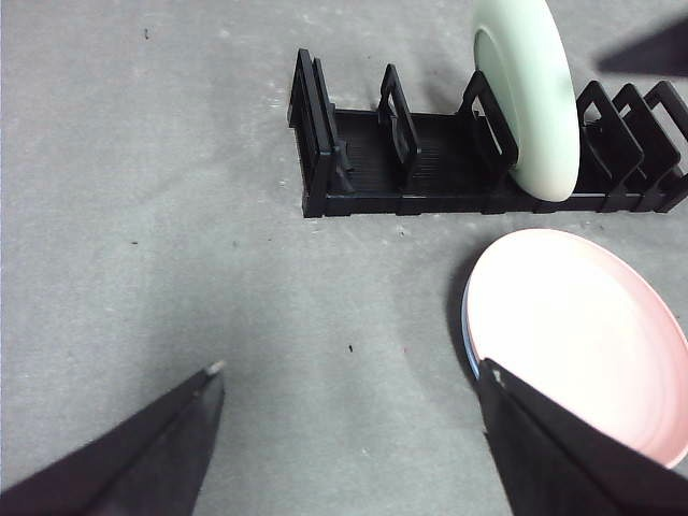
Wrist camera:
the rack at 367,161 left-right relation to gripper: Right.
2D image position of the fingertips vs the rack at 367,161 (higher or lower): Lower.
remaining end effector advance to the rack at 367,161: 0.356 m.
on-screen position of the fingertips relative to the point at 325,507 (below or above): Above.
